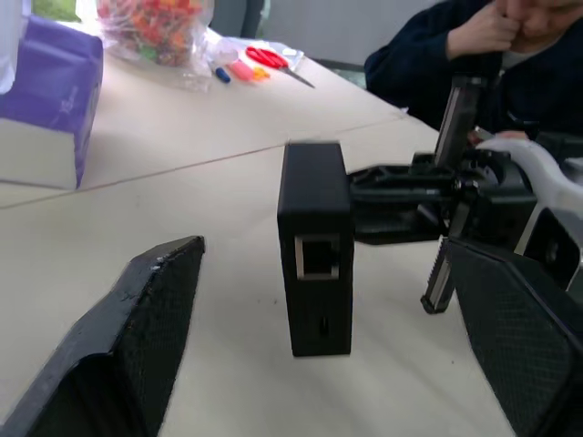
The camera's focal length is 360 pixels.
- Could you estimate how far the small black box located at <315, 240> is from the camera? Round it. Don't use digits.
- Ten centimetres
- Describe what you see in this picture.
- A black block stands on a pale table between two dark gripper fingers, with a black mechanical device beside it, a person in dark clothing, and a purple and white box, scissors and a bag of colorful items further back.
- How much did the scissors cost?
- The photo can't show that.
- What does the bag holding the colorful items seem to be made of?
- It seems to be made of clear plastic.
